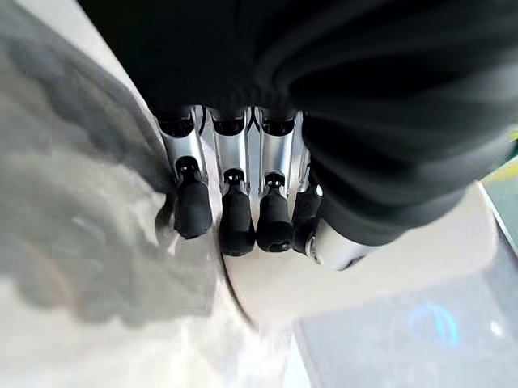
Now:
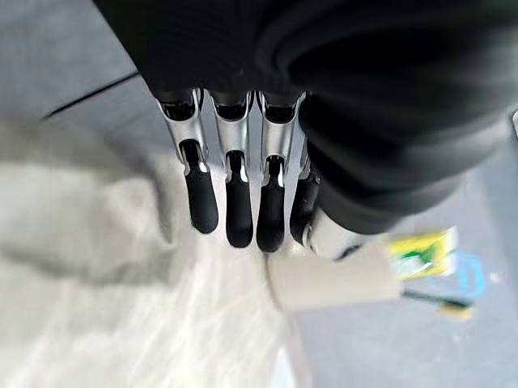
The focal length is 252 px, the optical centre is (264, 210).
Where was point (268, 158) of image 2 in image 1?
moved
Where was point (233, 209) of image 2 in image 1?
moved
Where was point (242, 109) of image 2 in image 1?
on the gripper
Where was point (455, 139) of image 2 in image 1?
on the gripper
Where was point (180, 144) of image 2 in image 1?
moved
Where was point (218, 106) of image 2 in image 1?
on the gripper
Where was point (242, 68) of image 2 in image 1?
on the gripper
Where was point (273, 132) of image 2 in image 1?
moved
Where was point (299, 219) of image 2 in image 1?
on the gripper
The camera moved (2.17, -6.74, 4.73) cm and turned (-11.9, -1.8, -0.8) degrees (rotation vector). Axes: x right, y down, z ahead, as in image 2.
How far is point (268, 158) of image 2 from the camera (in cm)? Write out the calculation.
Match in image 1: it moved, so can't triangulate
Depth ≈ 13.5 cm
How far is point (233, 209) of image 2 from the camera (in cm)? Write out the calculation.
Match in image 1: it moved, so can't triangulate
Depth ≈ 13.2 cm
